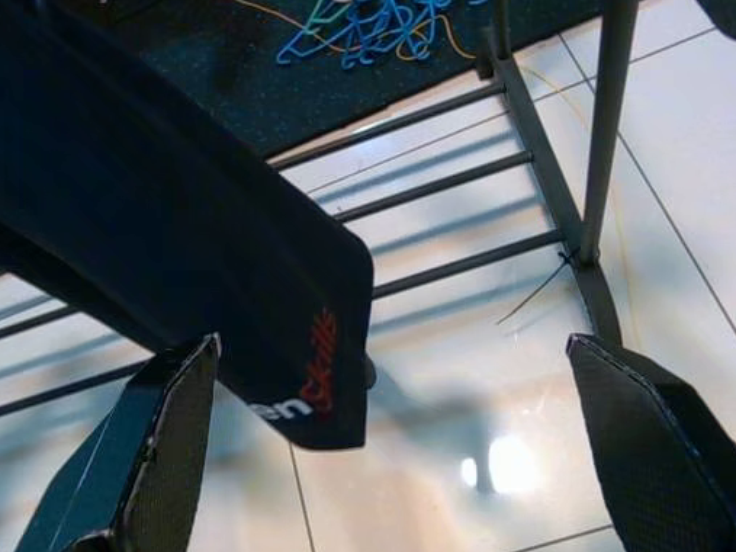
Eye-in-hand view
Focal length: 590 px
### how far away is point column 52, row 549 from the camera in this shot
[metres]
0.063 metres

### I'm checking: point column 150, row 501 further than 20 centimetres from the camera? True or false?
false

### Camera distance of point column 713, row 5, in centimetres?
79.0 centimetres

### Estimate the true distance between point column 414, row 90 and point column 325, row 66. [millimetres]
182 millimetres

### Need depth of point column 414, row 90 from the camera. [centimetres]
91.7 centimetres

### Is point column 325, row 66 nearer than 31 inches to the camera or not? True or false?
false

